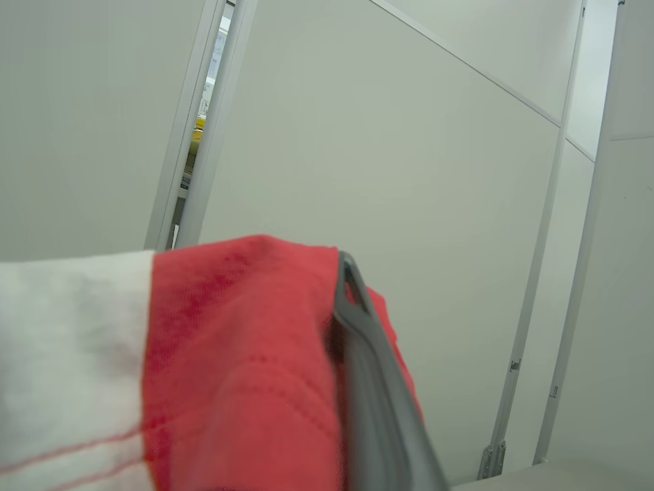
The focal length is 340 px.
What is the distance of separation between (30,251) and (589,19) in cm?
148.9

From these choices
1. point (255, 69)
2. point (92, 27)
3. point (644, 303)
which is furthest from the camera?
point (644, 303)

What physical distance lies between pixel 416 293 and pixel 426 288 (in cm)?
3.2

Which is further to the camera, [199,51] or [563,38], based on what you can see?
[563,38]

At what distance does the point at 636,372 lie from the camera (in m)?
0.688

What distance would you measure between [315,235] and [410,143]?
295 millimetres

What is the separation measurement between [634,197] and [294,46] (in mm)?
814

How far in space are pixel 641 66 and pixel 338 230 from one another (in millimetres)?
848

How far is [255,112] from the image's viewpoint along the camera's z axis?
1.882ft

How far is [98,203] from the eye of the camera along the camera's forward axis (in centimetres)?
49.6

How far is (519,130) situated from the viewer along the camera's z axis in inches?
34.83

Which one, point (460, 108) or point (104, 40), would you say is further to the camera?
point (460, 108)

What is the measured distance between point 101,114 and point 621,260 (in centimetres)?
105.5

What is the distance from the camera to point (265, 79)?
576 mm

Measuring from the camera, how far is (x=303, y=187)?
0.626 metres

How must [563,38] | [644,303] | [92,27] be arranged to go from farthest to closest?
[563,38]
[644,303]
[92,27]

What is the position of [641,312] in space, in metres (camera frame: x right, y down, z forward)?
(0.683, 0.146, 0.697)

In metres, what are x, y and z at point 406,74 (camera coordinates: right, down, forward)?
(0.162, -0.353, 0.691)

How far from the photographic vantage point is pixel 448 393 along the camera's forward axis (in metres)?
0.870

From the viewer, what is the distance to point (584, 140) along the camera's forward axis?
985 millimetres

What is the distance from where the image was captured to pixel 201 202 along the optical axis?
1.859 ft

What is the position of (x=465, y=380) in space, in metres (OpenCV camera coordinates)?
(0.371, 0.361, 0.893)

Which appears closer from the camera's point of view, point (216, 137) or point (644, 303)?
point (216, 137)
